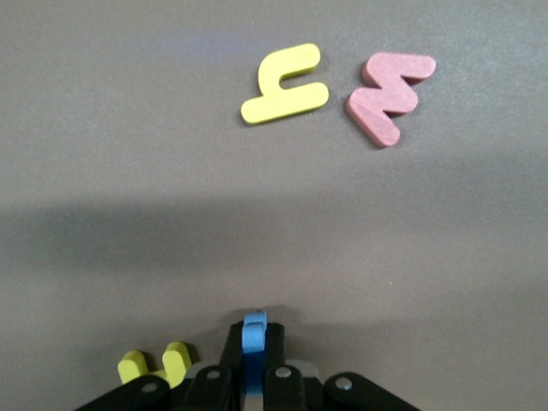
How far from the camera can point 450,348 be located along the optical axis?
0.154 metres

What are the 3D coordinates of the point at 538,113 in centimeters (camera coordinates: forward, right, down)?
(14.0, 10.4, -3.6)

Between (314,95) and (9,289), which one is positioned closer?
(314,95)

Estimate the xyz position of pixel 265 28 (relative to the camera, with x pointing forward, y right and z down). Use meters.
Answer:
(0.142, -0.003, -0.069)

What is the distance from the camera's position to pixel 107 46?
14.6 cm

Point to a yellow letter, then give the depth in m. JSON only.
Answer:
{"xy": [176, 361], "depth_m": 0.152}

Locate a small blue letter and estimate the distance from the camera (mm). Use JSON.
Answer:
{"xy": [254, 329], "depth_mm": 139}

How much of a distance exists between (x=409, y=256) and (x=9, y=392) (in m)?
0.192

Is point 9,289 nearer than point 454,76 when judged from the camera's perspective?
No

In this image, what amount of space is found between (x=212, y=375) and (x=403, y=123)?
0.116 m

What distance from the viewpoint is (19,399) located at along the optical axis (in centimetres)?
16.8

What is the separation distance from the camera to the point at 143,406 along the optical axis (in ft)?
0.331

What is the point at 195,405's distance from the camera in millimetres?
95

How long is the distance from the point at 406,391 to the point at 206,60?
0.540 feet

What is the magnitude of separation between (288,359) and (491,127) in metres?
0.128

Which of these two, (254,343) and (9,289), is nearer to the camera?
(254,343)

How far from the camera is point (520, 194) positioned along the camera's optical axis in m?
0.144

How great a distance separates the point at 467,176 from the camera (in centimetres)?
14.5

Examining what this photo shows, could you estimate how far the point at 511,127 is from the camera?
141 mm
